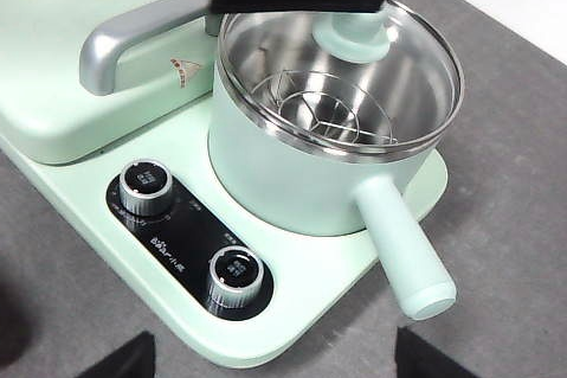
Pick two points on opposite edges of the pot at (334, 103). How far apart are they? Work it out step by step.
True size: about 14.3 cm
Edge pixels: (210, 153), (423, 161)
Size in pixels = sqrt((423 - 210)^2 + (161 - 153)^2) = 213 px
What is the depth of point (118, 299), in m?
0.37
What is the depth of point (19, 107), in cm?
34.1
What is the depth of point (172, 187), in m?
0.35
